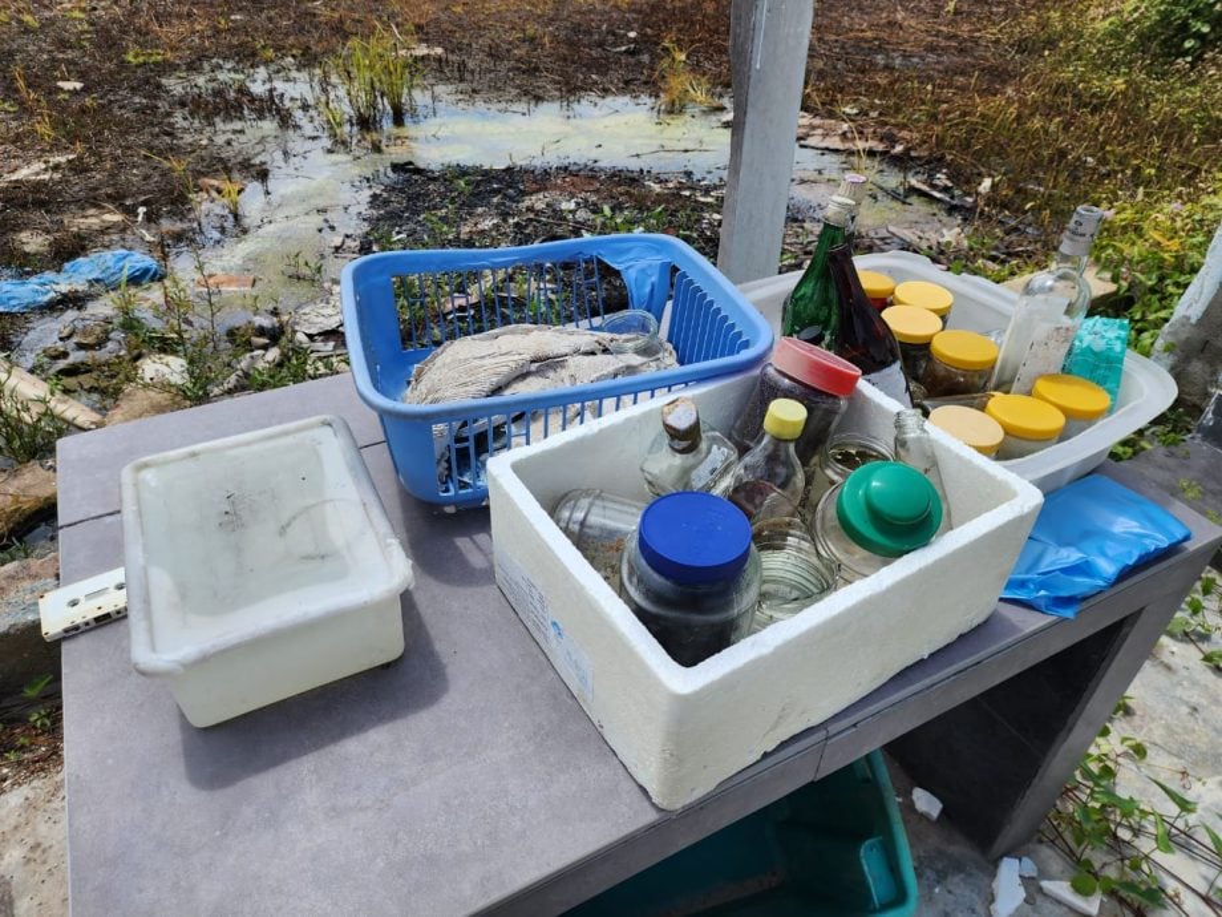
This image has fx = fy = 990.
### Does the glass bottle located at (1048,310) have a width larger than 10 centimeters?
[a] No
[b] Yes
a

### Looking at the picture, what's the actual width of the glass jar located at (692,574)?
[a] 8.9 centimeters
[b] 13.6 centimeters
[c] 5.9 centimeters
a

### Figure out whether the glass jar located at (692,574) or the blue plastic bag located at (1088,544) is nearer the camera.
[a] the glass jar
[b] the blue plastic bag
a

